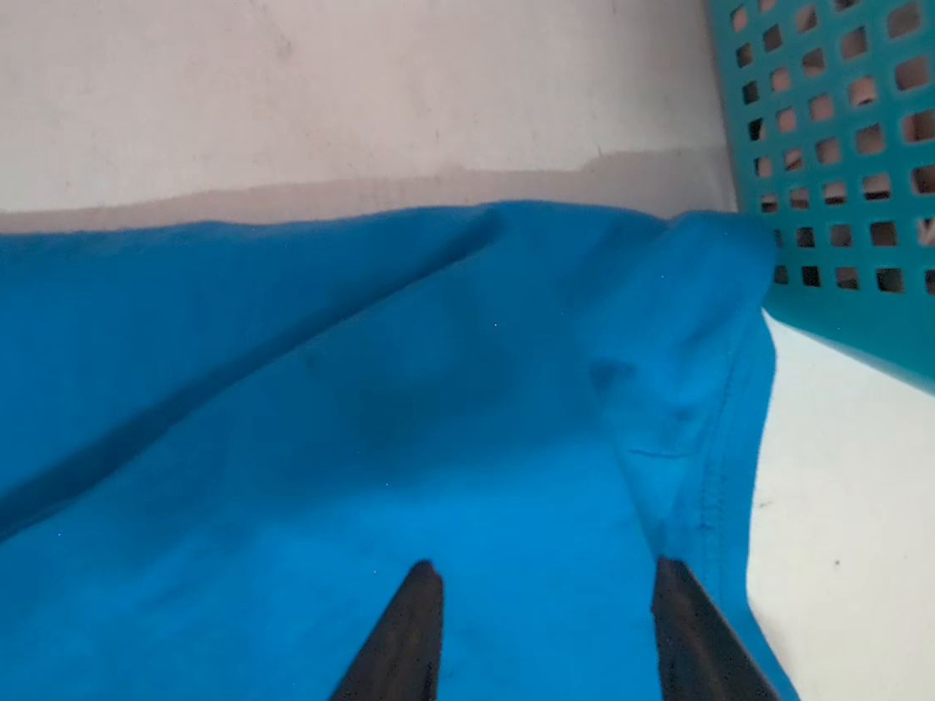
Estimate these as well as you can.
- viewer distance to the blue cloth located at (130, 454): 11.6 centimeters
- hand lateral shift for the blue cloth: Left 8.4 centimeters
